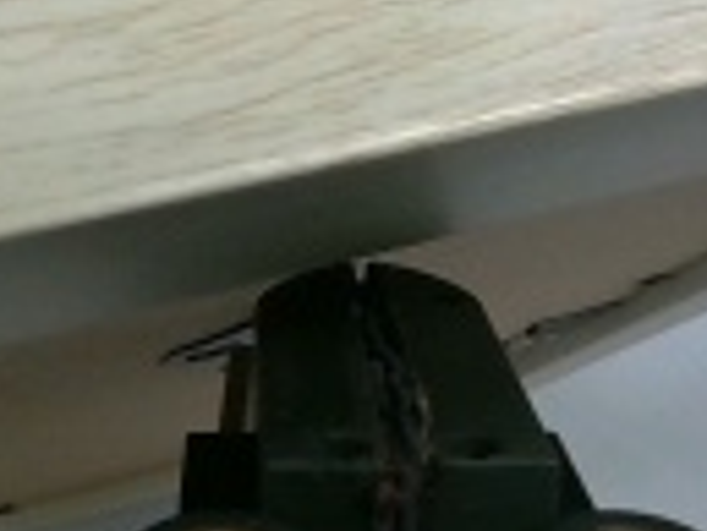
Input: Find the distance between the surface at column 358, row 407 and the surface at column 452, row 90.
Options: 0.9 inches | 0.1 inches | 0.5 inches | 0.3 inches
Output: 0.9 inches
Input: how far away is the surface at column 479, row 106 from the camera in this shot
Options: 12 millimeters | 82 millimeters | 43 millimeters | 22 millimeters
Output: 82 millimeters
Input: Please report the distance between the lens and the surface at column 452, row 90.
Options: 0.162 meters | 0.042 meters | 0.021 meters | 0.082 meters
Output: 0.082 meters
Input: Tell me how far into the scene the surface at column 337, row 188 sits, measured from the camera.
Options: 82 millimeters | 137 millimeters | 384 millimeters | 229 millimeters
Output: 82 millimeters
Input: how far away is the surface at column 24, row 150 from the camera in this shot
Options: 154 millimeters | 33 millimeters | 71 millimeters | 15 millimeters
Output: 71 millimeters
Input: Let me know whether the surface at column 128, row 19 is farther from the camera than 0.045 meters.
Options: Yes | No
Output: Yes
